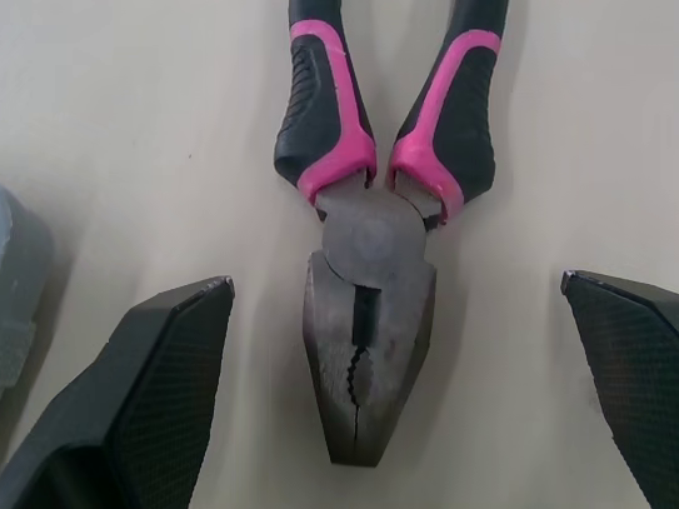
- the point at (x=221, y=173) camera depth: 126 mm
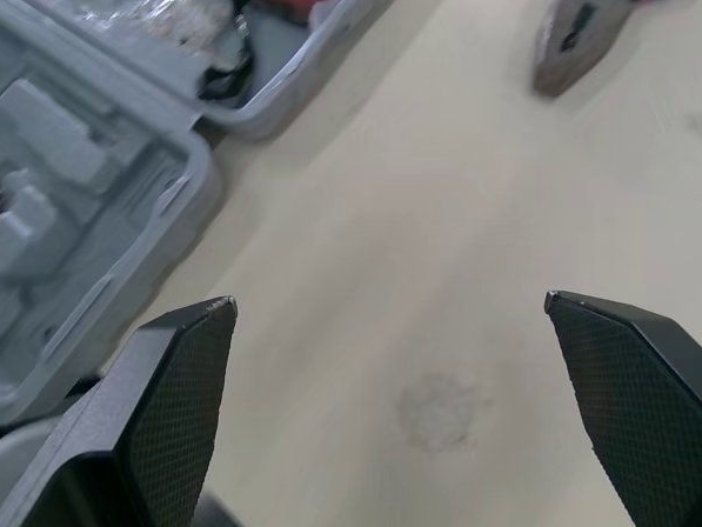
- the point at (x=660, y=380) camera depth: 65 mm
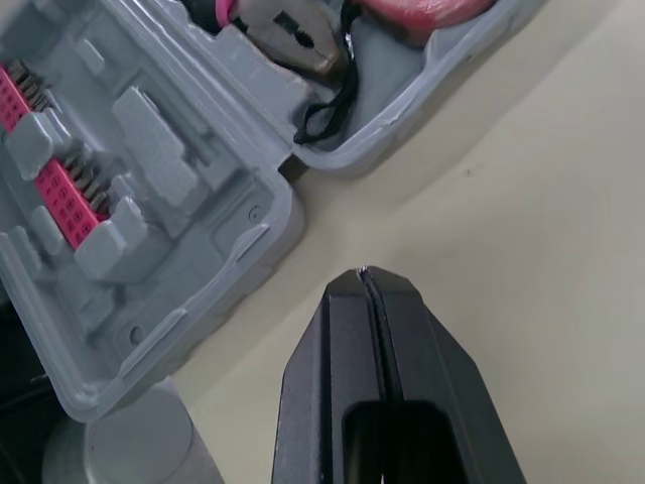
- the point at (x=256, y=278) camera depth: 139 mm
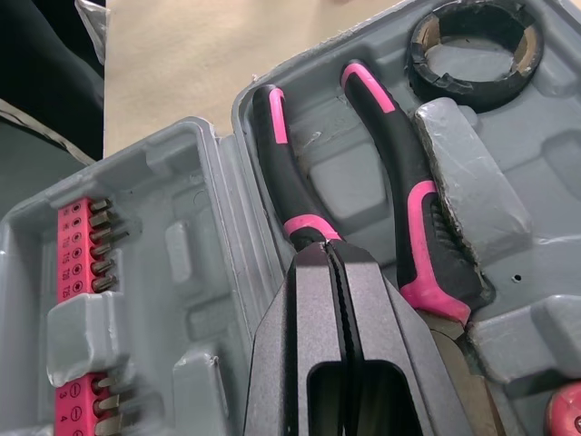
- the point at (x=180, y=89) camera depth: 196 mm
